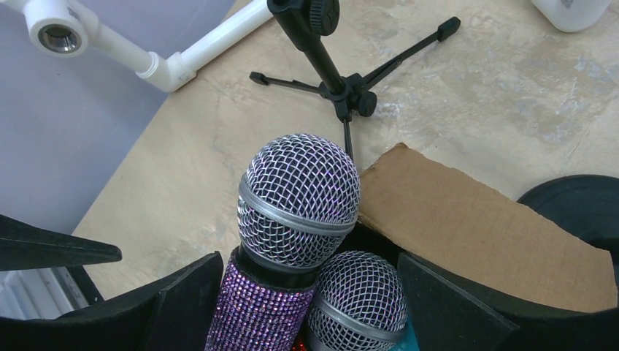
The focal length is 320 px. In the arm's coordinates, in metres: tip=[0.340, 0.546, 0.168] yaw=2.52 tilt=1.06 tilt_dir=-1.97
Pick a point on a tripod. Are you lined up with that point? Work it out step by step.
Tripod: pixel (306, 17)
Spot straight below the gripper: (310, 257)
Offset right in the image: about 0.000 m
Offset up in the image: about 0.129 m
Image right, in the arm's axes = (cos(yaw), sin(yaw)) = (cos(2.52), sin(2.52)) = (-0.813, 0.582)
Image up, in the arm's axes = (-sin(yaw), cos(yaw)) = (-0.582, -0.813)
Move = offset right * image right + offset up * image up = 0.000 * (-0.813, 0.582) + 0.129 * (-0.582, -0.813) = (-0.075, -0.105) m
Target = tip + move = (0.340, 0.546) + (-0.075, -0.105) = (0.265, 0.441) m
Length of the move = sqrt((-0.075)^2 + (-0.105)^2) = 0.129 m
Lined up (within 0.02 m)? 0.129 >= 0.02, so no
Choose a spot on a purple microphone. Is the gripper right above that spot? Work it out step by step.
Purple microphone: pixel (299, 188)
Spot straight below the gripper: (310, 257)
Offset right in the image: about 0.010 m (measured in the arm's xy plane; from this camera angle, the point appears left of the landing spot)
Offset up in the image: about 0.023 m
Image right, in the arm's axes = (cos(yaw), sin(yaw)) = (cos(2.52), sin(2.52)) = (-0.813, 0.582)
Image up, in the arm's axes = (-sin(yaw), cos(yaw)) = (-0.582, -0.813)
Move = offset right * image right + offset up * image up = 0.010 * (-0.813, 0.582) + 0.023 * (-0.582, -0.813) = (-0.022, -0.013) m
Target = tip + move = (0.340, 0.546) + (-0.022, -0.013) = (0.318, 0.533) m
Length of the move = sqrt((-0.022)^2 + (-0.013)^2) = 0.026 m
Lined up (within 0.02 m)? 0.026 >= 0.02, so no
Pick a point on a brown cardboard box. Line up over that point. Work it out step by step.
Brown cardboard box: pixel (450, 219)
Spot straight below the gripper: (310, 257)
Offset right in the image: about 0.063 m
Offset up in the image: about 0.017 m
Image right, in the arm's axes = (cos(yaw), sin(yaw)) = (cos(2.52), sin(2.52)) = (-0.813, 0.582)
Image up, in the arm's axes = (-sin(yaw), cos(yaw)) = (-0.582, -0.813)
Move = offset right * image right + offset up * image up = 0.063 * (-0.813, 0.582) + 0.017 * (-0.582, -0.813) = (-0.061, 0.023) m
Target = tip + move = (0.340, 0.546) + (-0.061, 0.023) = (0.279, 0.569) m
Length of the move = sqrt((-0.061)^2 + 0.023^2) = 0.065 m
Already lined up (within 0.02 m)? 0.065 >= 0.02, so no
